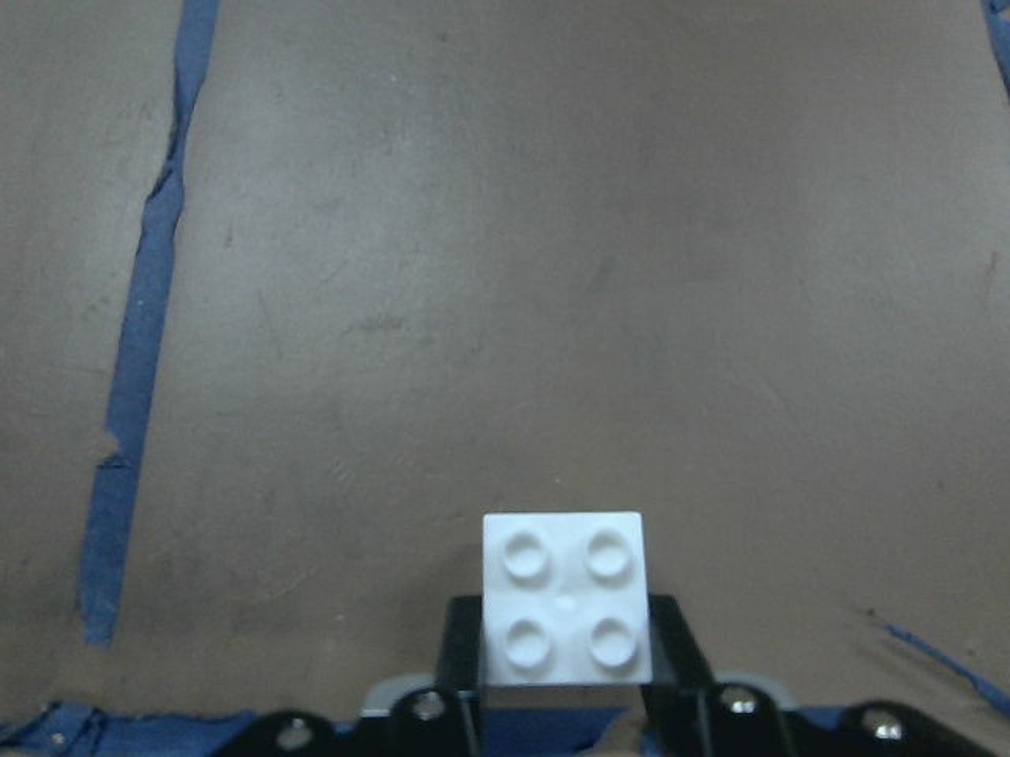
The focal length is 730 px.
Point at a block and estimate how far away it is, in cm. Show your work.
Location: (565, 598)
Edges: (567, 513), (567, 683)
Apparent span = 683 - 513 = 170 px
Actual span: about 3.2 cm
Depth = focal length * actual span / apparent span = 730 * 3.2 / 170 = 13.7 cm
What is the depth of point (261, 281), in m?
0.186
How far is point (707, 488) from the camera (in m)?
0.174
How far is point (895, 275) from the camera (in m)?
0.194
